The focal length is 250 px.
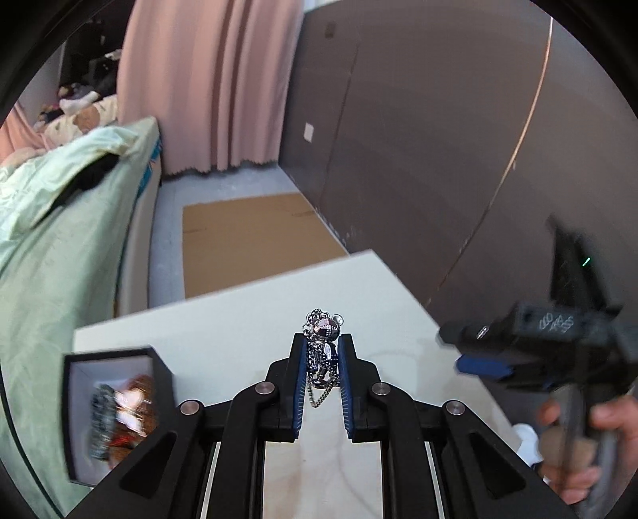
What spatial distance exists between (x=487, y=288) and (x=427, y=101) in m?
0.543

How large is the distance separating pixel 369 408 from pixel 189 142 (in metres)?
1.575

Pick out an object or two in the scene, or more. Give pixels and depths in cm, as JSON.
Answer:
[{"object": "pendant", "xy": [325, 331], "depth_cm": 13.0}]

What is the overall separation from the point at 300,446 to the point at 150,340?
18.6 cm

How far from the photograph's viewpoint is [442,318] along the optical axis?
2.195ft

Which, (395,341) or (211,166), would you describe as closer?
(395,341)

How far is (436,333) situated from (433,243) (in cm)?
44.9

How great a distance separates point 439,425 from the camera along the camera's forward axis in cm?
6.2

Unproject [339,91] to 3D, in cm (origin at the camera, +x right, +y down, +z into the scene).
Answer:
(8.0, -80.7, 83.8)

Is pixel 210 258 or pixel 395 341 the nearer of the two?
pixel 395 341

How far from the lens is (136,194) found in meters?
0.642

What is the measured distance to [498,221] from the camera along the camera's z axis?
45.6 cm

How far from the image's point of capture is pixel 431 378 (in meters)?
0.239

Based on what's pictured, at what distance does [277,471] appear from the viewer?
0.156 meters

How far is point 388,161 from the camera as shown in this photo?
73.1 centimetres

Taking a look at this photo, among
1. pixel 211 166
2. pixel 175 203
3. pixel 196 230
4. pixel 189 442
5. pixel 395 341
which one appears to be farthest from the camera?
pixel 211 166

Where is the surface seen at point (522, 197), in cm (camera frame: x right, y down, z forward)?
(44.3, -17.8, 38.3)

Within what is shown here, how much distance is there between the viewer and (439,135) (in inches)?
20.96
